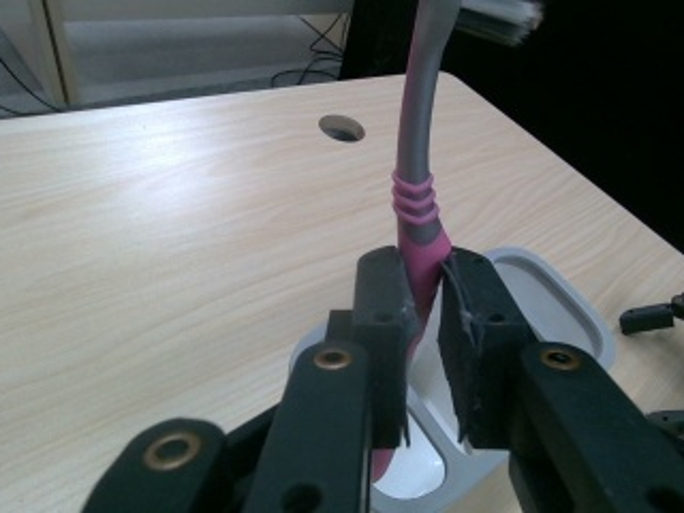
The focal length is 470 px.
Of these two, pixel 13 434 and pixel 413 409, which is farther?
pixel 13 434

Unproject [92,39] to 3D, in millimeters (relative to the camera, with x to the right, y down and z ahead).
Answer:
(-876, -767, 1698)

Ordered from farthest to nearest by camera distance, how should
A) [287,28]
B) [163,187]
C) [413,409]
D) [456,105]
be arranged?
[287,28], [456,105], [163,187], [413,409]

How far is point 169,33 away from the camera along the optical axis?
6.081 feet

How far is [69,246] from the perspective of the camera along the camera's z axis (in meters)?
0.315

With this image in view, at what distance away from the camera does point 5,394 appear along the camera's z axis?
24.9 centimetres

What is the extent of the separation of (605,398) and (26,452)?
10.45 inches

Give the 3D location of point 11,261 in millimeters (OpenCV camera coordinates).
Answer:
(-202, 3, 299)

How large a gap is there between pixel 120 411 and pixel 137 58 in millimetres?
1739

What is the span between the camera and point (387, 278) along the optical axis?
0.304 feet

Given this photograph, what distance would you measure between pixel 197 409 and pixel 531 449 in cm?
22.8

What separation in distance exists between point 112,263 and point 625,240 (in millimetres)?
471

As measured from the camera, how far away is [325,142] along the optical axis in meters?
0.457

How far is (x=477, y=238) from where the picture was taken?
412 mm

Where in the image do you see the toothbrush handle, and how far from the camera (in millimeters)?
[417, 229], 96 millimeters

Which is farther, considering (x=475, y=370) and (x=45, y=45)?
(x=45, y=45)

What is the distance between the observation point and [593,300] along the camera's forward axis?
1.290 feet

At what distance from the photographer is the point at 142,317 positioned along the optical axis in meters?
0.292
